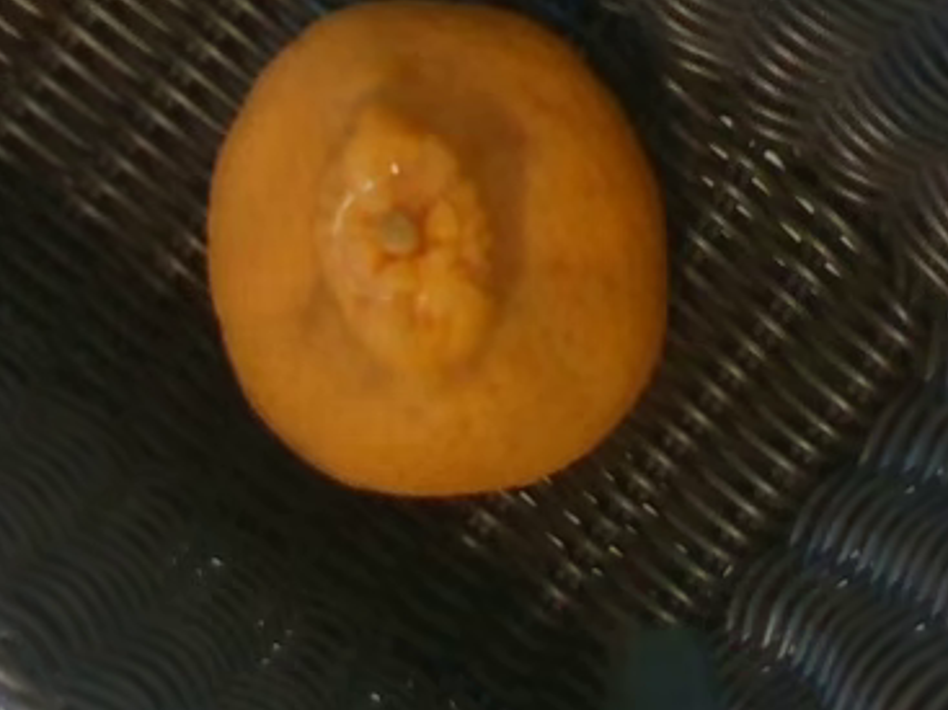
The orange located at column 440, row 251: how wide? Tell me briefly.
It's about 0.094 m across.
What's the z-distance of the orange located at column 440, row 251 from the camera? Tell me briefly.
It's 0.240 m away.
